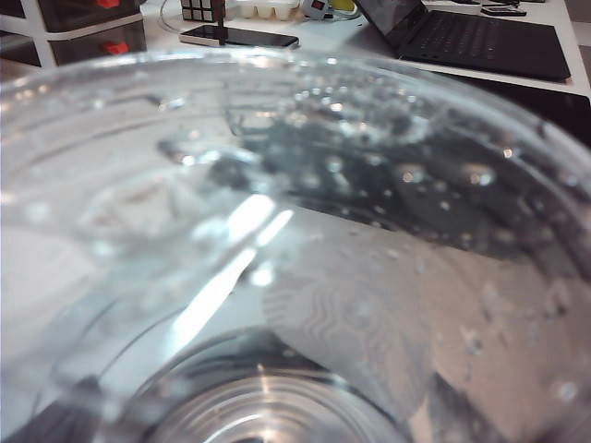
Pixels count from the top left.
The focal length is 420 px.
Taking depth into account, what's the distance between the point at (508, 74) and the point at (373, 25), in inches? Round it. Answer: 7 in
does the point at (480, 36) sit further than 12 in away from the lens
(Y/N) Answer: Y
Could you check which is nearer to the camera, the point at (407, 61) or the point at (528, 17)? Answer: the point at (407, 61)
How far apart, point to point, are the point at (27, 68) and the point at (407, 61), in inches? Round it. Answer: 18 in
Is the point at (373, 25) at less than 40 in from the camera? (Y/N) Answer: Y
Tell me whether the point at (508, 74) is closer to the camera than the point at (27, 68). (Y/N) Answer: N
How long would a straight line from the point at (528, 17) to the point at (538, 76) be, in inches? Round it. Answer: 16 in
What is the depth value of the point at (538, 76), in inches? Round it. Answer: 21 in
